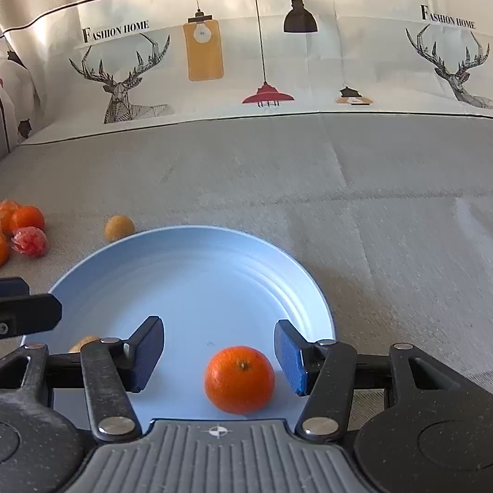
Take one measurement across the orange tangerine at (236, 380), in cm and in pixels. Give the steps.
Physical size ≈ 3.8 cm
Edges: (203, 380), (275, 380)
Size in the image = 275 - 203 = 72 px
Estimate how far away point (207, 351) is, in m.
0.214
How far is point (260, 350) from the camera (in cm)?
20.9
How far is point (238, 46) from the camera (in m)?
0.514
